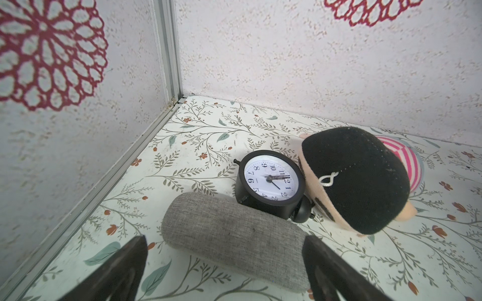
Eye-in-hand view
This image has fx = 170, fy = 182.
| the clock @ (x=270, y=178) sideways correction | 5.4 centimeters right |
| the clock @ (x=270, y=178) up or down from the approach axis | down |
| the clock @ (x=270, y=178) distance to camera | 22.0 centimeters |
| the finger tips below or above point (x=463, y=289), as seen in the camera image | above |
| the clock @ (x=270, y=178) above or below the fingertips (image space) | above |
